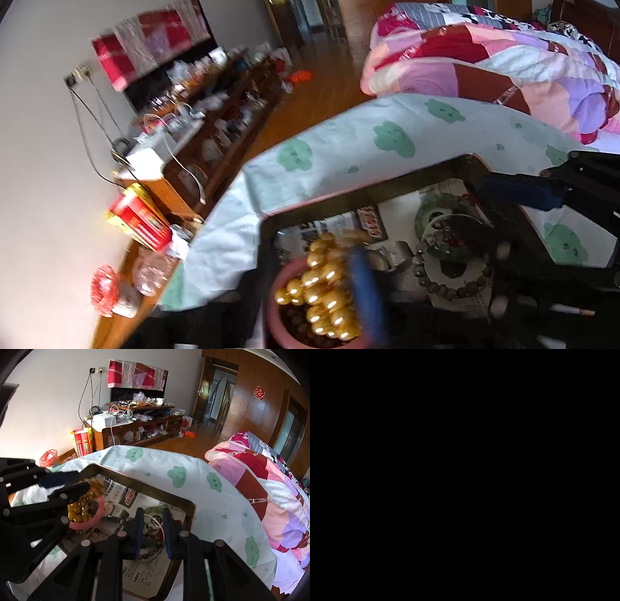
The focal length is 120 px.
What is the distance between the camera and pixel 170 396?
1745 mm

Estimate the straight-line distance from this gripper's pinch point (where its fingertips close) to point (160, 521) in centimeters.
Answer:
5.1

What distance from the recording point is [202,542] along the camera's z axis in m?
0.072

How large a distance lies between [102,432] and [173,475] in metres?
0.944

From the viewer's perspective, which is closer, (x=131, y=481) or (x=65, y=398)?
(x=131, y=481)

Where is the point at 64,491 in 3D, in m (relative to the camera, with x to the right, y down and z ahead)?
(-0.086, 0.010, 0.094)

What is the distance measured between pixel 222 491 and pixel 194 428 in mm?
2893

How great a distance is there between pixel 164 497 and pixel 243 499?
8.55 inches

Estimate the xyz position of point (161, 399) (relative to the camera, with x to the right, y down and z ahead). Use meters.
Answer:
(0.123, -1.020, 1.235)

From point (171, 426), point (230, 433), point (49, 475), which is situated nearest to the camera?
point (49, 475)

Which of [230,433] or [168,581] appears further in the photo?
[230,433]

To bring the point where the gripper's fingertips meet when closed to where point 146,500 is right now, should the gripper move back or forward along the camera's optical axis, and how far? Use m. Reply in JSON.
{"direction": "forward", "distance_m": 0.077}

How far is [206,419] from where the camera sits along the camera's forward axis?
11.061 ft

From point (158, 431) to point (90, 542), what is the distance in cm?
170.9

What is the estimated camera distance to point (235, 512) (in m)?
0.205

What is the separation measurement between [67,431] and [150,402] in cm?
103.9

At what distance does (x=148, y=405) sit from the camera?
1.147 m

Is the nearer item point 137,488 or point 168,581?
point 168,581

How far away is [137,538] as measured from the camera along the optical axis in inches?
3.04

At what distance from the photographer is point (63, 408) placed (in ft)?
2.686

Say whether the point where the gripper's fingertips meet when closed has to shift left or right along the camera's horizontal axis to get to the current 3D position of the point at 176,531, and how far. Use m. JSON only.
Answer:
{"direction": "right", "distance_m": 0.019}

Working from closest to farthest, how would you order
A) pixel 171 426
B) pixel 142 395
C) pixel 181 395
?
1. pixel 142 395
2. pixel 171 426
3. pixel 181 395

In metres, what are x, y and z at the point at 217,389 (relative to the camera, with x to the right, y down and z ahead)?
(2.353, -3.256, 2.766)

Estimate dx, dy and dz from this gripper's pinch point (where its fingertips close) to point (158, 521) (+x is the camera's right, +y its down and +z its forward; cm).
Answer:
(0.8, 2.0, 3.2)

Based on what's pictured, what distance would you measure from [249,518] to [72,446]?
1639 millimetres

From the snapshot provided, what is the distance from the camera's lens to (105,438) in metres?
1.013

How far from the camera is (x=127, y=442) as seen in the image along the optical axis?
4.194 ft
